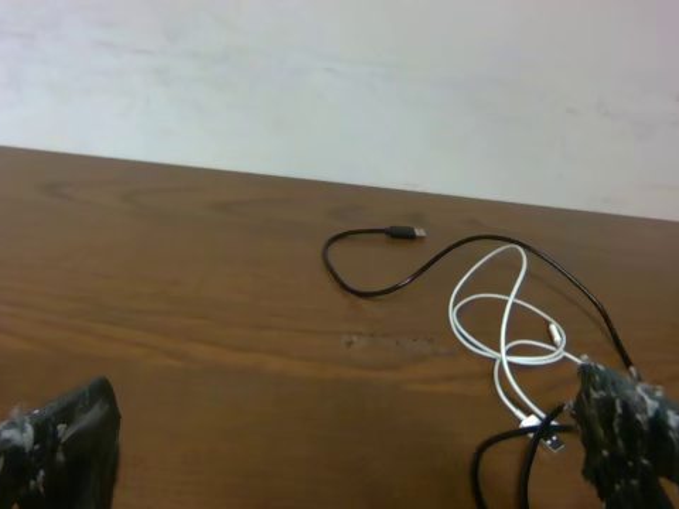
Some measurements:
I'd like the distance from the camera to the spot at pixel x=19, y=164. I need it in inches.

21.3

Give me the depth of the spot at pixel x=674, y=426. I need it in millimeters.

70

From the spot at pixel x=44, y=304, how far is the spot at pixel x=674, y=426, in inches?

15.4

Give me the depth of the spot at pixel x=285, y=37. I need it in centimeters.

51.0

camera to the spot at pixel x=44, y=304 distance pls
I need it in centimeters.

34.7

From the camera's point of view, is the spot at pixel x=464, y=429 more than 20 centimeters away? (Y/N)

Y

